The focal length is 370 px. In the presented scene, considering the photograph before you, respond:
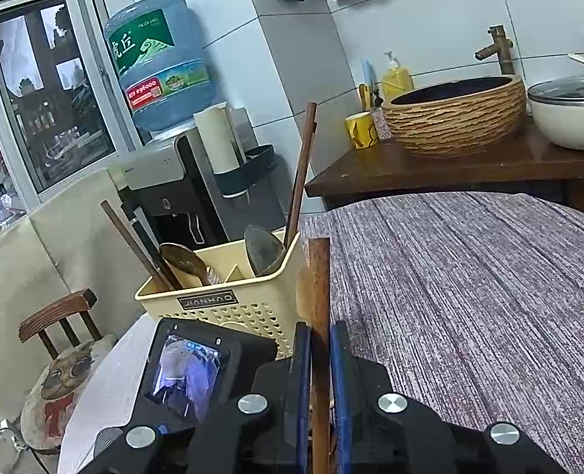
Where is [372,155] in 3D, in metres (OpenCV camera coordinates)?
(0.226, -0.231, 0.997)

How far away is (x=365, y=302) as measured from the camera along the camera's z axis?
0.424 metres

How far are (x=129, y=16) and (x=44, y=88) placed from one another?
408 mm

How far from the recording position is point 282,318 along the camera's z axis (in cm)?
25.9

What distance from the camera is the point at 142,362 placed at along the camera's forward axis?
464mm

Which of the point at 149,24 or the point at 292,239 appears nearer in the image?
the point at 292,239

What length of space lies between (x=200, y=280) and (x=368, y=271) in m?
0.238

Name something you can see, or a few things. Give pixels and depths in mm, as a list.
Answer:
- cream perforated plastic utensil basket (222,298): 260 mm
- brown wooden chopstick (318,308): 120 mm

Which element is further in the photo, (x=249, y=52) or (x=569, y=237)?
(x=249, y=52)

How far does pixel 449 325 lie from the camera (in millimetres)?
337

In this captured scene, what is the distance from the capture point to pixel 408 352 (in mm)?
331

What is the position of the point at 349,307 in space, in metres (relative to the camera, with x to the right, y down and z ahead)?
(0.069, 0.085, 0.431)

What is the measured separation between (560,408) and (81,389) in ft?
2.627

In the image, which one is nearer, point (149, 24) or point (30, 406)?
point (30, 406)

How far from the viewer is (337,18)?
1097 millimetres

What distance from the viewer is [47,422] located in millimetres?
552

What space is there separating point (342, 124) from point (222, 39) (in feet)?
1.529

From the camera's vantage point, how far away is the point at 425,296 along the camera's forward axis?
395 mm
